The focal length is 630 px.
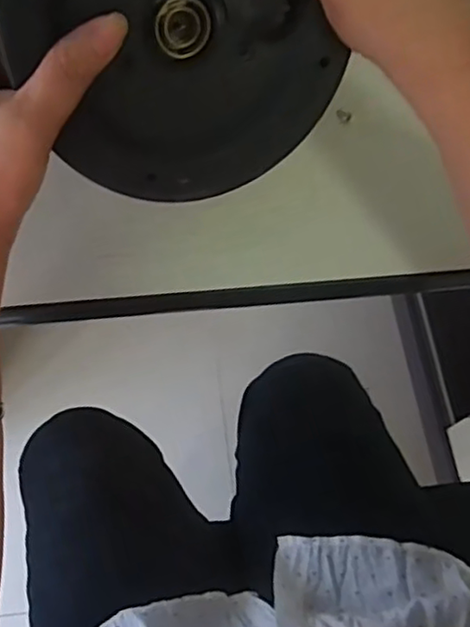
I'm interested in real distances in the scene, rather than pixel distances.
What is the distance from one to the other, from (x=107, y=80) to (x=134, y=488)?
1.406ft

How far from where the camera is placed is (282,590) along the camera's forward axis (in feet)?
1.604

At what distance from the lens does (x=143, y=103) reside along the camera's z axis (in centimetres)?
27.6

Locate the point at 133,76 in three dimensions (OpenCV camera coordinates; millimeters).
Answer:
(-45, -103, 269)

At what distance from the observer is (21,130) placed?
240 mm

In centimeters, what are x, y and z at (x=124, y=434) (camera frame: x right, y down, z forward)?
(-11.7, 12.7, 64.7)

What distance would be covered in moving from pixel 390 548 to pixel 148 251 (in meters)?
0.311

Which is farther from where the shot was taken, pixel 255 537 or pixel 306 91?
pixel 255 537

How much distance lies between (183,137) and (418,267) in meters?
0.171

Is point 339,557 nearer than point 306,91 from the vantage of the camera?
No

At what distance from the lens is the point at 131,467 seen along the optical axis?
0.613 metres

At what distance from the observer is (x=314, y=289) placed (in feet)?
1.334

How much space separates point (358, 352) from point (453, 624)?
0.682m

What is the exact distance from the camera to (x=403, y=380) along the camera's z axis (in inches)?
44.44

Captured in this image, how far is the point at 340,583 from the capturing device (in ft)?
1.641

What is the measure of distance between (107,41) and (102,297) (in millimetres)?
168

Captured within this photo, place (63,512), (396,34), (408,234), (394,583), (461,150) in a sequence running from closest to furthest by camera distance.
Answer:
(396,34), (461,150), (408,234), (394,583), (63,512)

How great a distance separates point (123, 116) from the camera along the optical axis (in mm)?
273

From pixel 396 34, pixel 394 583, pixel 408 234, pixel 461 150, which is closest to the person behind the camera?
pixel 396 34

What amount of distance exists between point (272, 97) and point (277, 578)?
0.371 m

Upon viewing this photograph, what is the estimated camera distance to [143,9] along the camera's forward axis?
259mm

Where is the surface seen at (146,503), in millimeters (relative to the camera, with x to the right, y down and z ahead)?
(-86, 180, 587)
